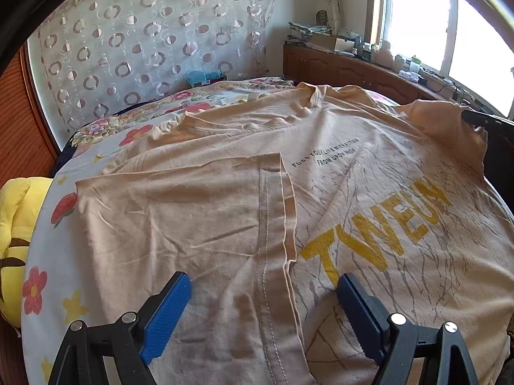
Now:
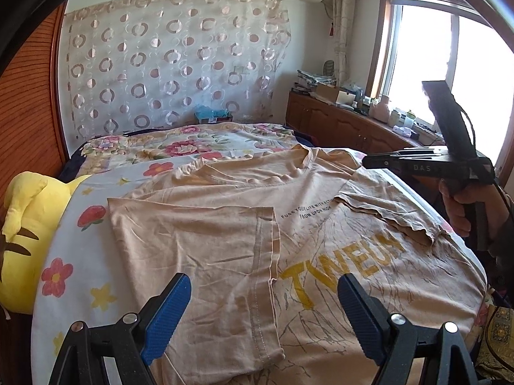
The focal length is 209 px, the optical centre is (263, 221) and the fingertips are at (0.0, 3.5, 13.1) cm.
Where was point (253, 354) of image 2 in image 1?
out of view
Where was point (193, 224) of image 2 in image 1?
[172, 191]
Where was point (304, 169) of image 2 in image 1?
[312, 109]
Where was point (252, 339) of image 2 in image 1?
[265, 365]
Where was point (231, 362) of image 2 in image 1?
out of view
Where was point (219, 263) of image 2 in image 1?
[208, 243]
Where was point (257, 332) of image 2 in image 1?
[271, 353]
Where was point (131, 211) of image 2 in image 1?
[100, 191]
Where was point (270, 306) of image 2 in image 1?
[289, 307]
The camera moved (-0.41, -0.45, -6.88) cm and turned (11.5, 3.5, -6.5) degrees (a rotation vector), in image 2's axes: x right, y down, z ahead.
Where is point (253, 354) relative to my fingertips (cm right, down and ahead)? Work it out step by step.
Same point in image 1: out of view, so can't triangulate
Depth ≈ 12.4 cm
Right of the camera ≈ -0.7 cm
Down from the camera ≈ 9.2 cm
From the fingertips = (right, down, depth) - fingertips = (-0.7, 9.2, 12.4) - (0.0, 3.5, 13.1) = (-0.7, 5.7, -0.7) cm
Between the fingers? no
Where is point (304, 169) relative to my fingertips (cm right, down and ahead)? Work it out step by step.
Same point in image 1: (312, 109)
Lens distortion: too large to triangulate
Depth ≈ 35.3 cm
Right of the camera ≈ 7.1 cm
Down from the camera ≈ -9.1 cm
From the fingertips = (right, down, depth) - fingertips = (7.1, -9.1, 35.3) - (0.0, 3.5, 13.1) = (7.1, -12.6, 22.2) cm
Between the fingers? no
